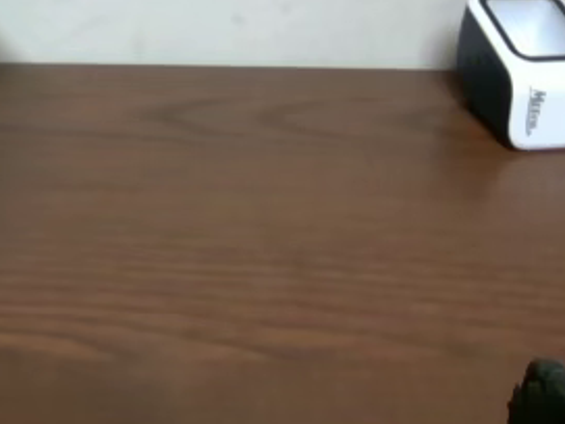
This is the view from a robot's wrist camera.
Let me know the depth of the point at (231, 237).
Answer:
40.1 cm
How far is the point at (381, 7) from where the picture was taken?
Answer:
59.4 cm
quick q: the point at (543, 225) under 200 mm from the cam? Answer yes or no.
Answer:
no
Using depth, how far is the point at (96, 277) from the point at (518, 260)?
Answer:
24.0 cm
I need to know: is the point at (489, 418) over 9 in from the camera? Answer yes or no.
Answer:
yes
